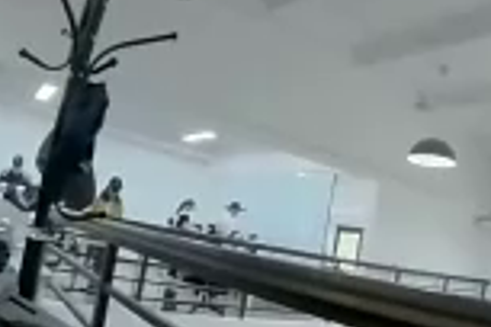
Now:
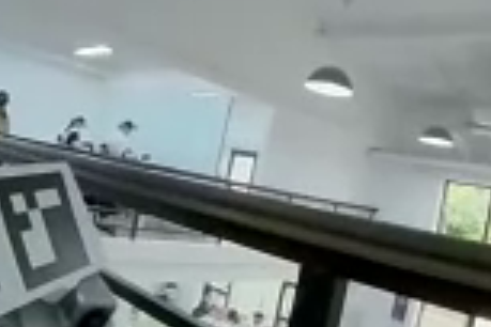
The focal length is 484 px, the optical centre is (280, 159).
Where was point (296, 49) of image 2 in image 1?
[398, 124]
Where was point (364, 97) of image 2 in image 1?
[468, 166]
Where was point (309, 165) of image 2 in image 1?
[417, 238]
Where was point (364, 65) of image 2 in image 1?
[466, 134]
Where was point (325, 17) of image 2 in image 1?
[424, 90]
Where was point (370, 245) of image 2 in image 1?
[482, 326]
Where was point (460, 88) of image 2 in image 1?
out of view
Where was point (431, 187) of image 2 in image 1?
out of view
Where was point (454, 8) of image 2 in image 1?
out of view
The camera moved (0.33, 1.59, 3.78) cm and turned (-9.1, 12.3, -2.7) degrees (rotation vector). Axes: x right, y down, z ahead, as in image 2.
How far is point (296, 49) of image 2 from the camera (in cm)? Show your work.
Same point in image 1: (398, 124)
Lens distortion: small
Without the rotation = (398, 124) rotated by (9.1, -12.3, 2.7) degrees = (296, 50)
Shift in y = 50 - 49 = 1 px, too small to triangulate
Estimated depth: about 752.9 cm
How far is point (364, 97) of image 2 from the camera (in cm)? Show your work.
Same point in image 1: (468, 166)
Lens distortion: too large to triangulate
Estimated depth: about 802.5 cm
